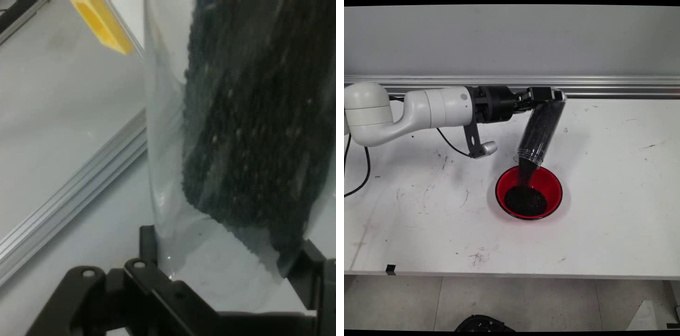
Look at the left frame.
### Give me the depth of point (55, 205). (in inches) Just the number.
36.8

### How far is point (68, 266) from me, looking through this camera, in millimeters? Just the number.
870

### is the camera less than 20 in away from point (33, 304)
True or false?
false

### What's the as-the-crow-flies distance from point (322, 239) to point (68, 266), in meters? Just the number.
0.497

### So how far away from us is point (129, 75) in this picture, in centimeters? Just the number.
117.9

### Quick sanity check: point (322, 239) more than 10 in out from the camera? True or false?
true

